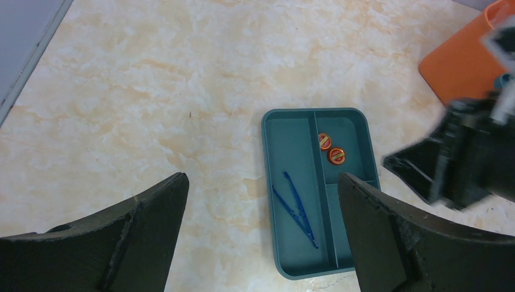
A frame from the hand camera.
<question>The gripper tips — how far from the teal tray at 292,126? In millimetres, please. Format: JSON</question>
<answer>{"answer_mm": 244}</answer>
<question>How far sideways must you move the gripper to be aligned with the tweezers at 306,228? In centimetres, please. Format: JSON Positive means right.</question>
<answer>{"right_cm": 5.9}</answer>
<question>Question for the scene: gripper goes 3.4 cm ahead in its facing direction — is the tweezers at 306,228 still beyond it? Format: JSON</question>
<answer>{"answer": true}</answer>
